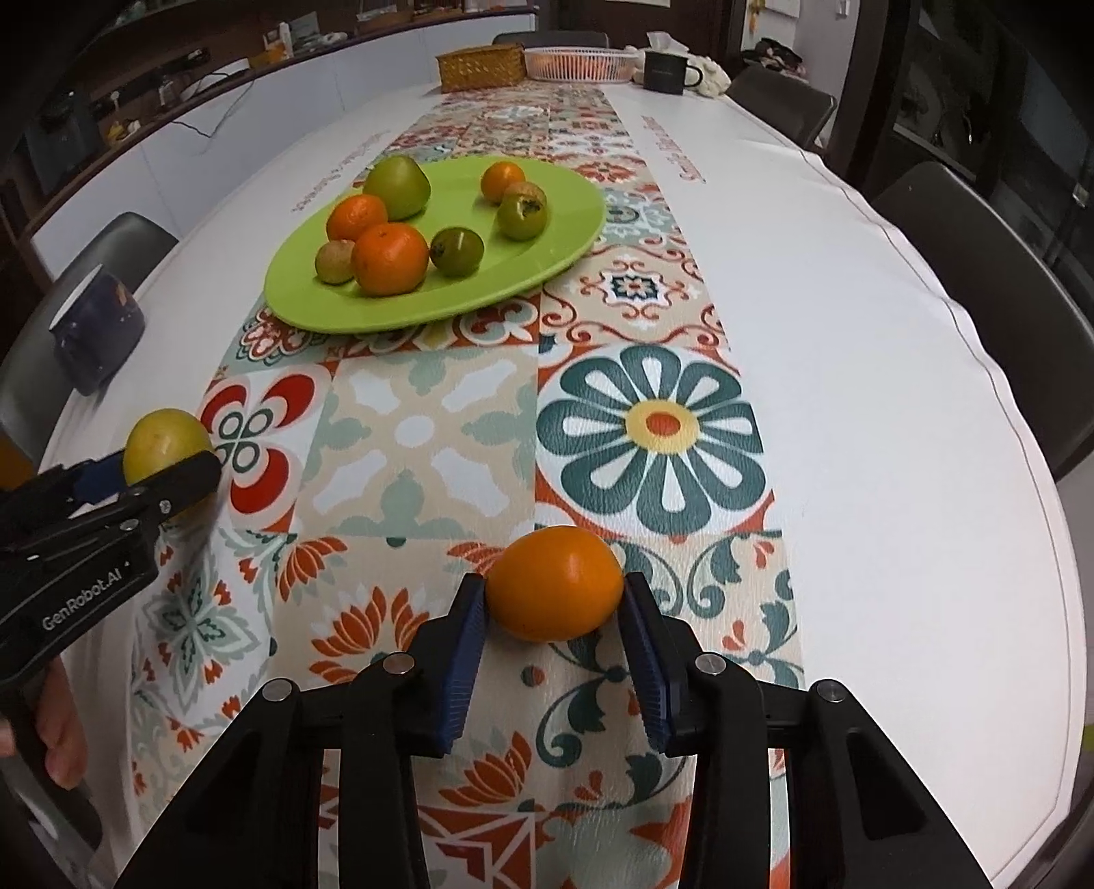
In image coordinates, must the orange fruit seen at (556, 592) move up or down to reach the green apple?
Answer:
up
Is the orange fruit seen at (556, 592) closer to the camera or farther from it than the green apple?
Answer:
closer
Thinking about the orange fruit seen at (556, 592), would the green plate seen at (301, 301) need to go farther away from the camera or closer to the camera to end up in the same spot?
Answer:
closer
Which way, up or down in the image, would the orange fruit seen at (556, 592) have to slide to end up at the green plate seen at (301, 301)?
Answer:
up
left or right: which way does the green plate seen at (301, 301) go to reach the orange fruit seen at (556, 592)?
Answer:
right
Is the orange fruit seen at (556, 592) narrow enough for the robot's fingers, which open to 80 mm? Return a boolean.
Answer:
True
